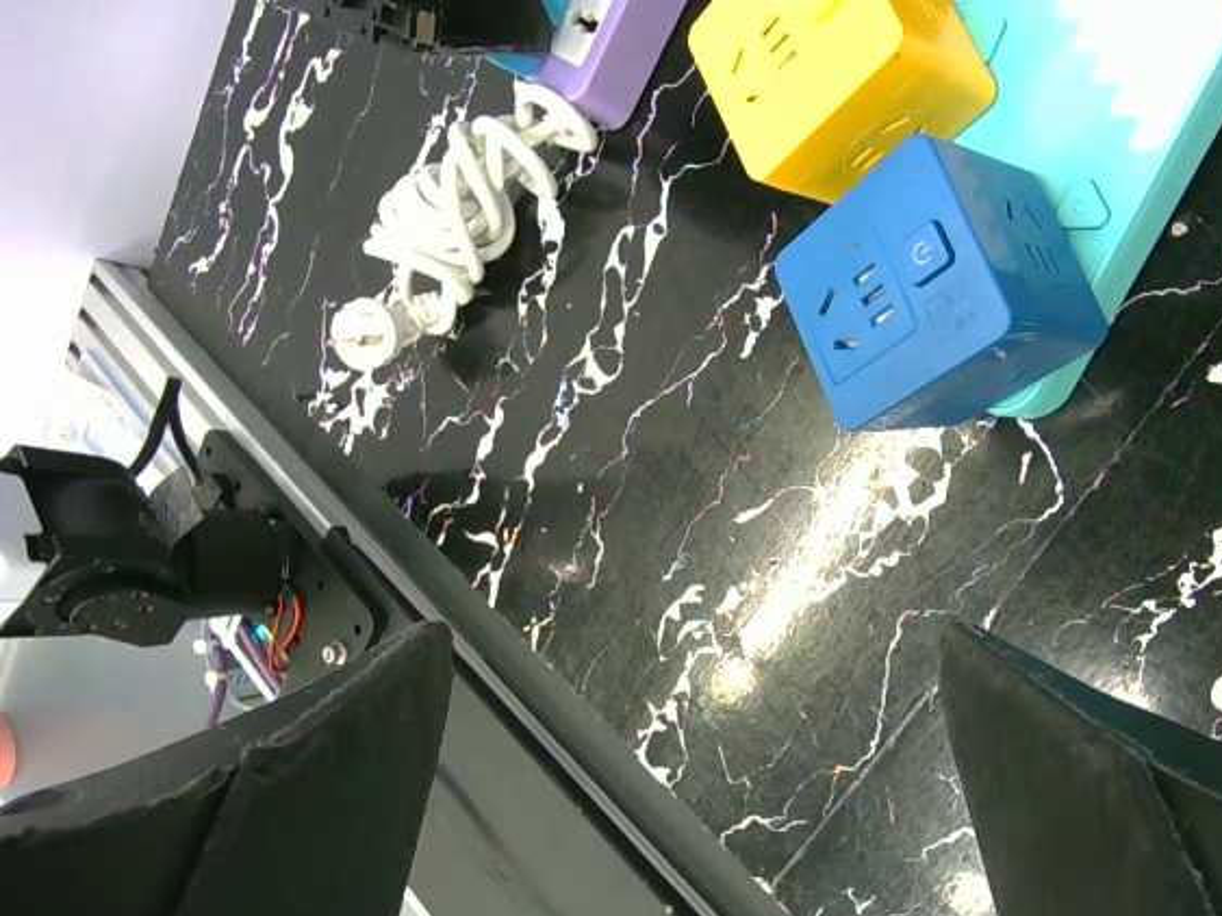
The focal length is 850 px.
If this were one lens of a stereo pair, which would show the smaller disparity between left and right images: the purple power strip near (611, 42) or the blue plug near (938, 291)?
the purple power strip
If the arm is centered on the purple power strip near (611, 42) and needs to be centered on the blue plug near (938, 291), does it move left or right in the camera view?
right
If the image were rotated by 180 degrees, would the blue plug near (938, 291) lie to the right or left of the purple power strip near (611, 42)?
left
